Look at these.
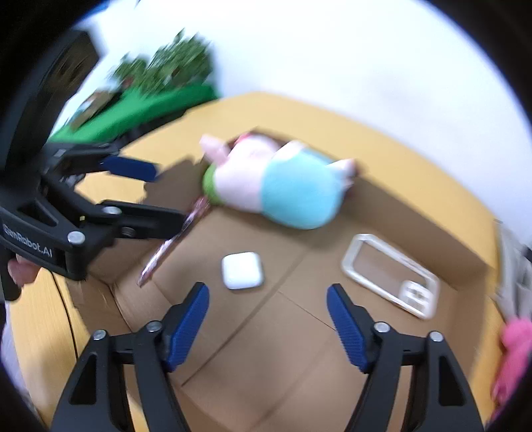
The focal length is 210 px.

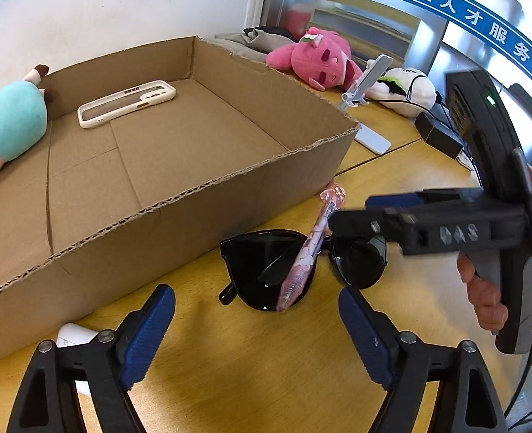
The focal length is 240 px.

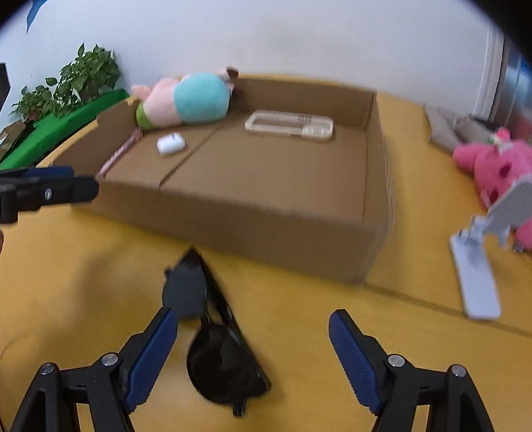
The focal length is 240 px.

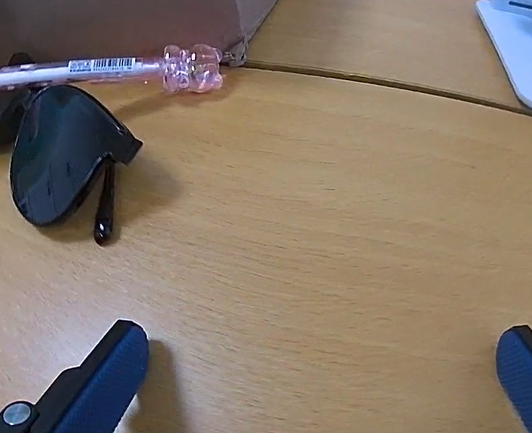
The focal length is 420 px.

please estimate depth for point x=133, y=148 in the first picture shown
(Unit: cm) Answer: About 45.9 cm.
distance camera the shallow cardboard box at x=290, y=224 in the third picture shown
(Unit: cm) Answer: About 15.6 cm.
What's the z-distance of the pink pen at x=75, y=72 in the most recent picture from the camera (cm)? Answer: About 17.2 cm.
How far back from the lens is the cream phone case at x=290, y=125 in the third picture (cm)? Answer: About 40.7 cm.
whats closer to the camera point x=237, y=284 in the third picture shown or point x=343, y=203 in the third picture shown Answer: Point x=237, y=284 in the third picture shown.
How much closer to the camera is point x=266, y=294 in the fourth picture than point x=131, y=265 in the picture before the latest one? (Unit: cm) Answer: 8.5 cm.
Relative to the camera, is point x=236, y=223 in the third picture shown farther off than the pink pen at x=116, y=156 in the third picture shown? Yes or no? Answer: No.
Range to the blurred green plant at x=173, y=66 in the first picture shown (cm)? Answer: About 70.5 cm.
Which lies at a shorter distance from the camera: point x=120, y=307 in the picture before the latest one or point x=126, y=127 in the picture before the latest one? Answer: Point x=120, y=307 in the picture before the latest one.
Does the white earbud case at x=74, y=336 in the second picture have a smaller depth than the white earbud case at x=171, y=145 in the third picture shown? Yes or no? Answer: Yes.
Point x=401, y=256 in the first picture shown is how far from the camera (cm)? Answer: About 26.5 cm.
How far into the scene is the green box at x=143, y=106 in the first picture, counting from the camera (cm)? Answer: About 74.4 cm.
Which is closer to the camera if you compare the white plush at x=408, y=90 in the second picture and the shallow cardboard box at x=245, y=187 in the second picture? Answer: The shallow cardboard box.
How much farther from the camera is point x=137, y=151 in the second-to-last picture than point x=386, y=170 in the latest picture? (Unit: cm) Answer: 22.2 cm.
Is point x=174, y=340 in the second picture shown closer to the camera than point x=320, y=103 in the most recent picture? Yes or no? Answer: Yes.
